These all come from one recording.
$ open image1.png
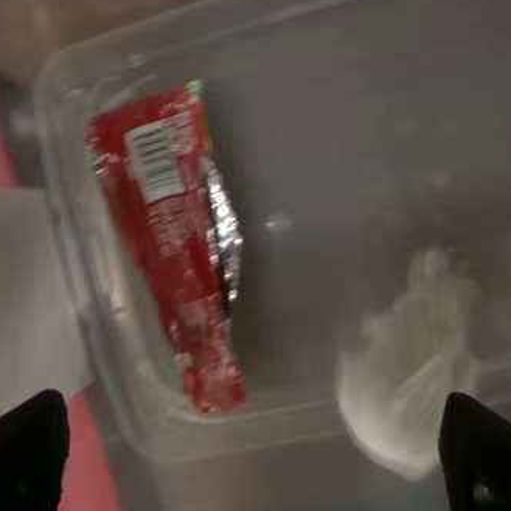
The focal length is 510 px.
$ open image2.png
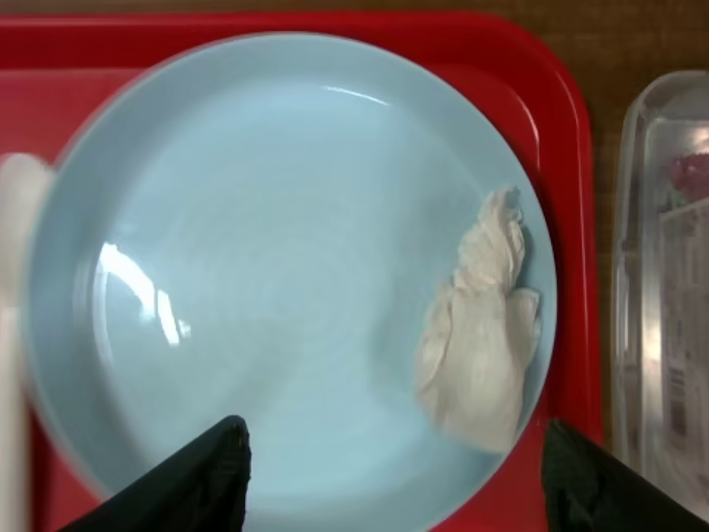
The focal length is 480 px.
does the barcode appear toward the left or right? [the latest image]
right
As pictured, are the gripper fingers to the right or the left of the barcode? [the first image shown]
right
